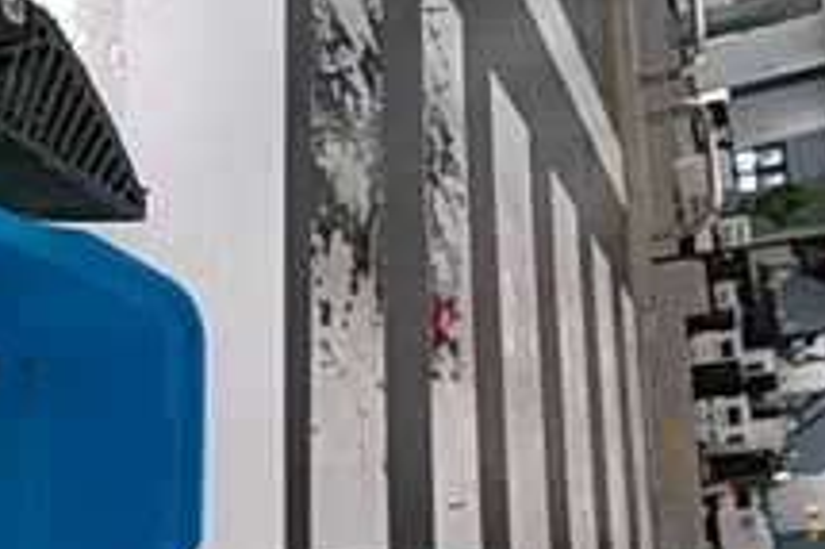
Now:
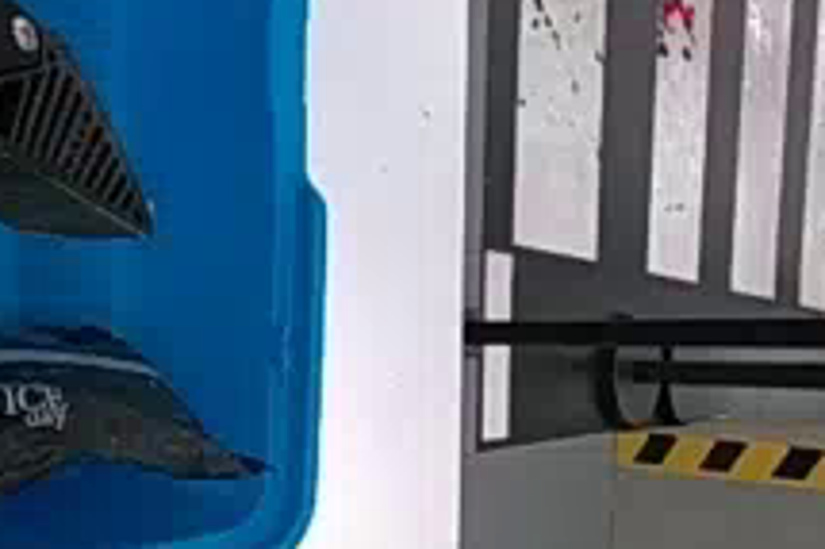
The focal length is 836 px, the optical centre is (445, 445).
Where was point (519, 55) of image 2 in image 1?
[311, 392]
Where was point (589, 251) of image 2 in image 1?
out of view
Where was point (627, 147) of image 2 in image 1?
[410, 459]
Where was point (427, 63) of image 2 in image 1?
out of view
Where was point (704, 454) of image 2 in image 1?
out of view
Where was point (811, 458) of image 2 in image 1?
out of view
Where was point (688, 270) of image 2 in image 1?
out of view
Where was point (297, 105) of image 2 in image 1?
out of view
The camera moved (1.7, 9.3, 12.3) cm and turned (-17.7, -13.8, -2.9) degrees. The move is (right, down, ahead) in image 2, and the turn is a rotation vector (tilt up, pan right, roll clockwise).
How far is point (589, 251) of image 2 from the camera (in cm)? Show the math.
In image 1: out of view, so can't triangulate
Depth ≈ 213.4 cm
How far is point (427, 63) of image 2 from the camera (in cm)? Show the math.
In image 1: out of view, so can't triangulate
Depth ≈ 41.2 cm
